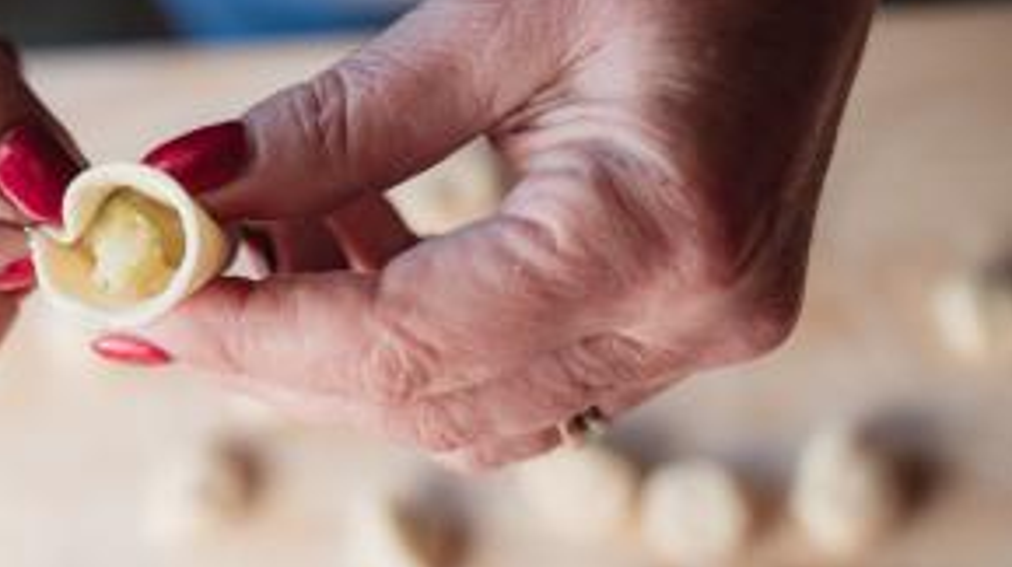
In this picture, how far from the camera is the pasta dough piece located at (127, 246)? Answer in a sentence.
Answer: Measured from the camera, the pasta dough piece located at (127, 246) is 38.7 cm away.
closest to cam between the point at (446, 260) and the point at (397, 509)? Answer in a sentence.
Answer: Checking the point at (446, 260) against the point at (397, 509), the one with less depth is the point at (446, 260).
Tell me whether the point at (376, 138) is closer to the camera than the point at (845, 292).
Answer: yes
